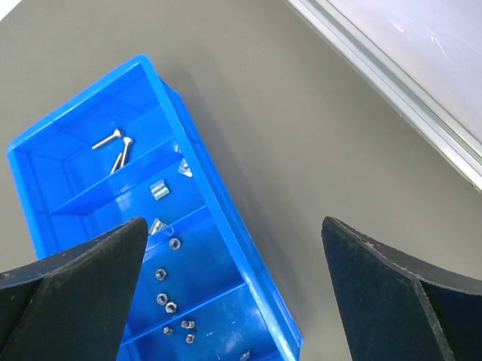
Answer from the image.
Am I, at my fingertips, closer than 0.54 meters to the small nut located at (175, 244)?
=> yes
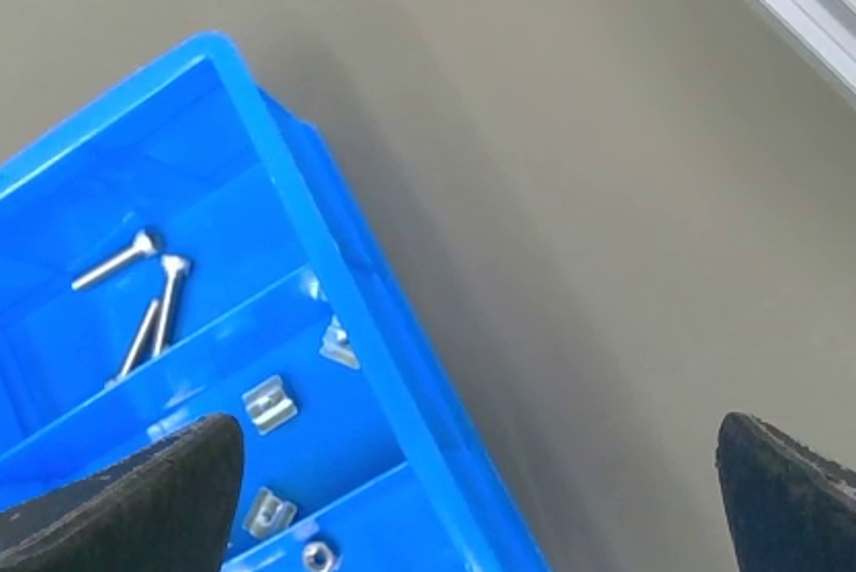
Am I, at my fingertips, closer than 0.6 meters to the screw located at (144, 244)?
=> yes
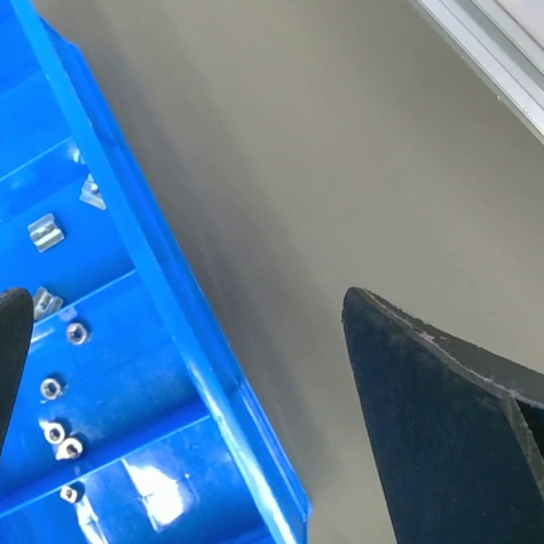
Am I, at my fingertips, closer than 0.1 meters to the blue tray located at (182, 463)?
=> no
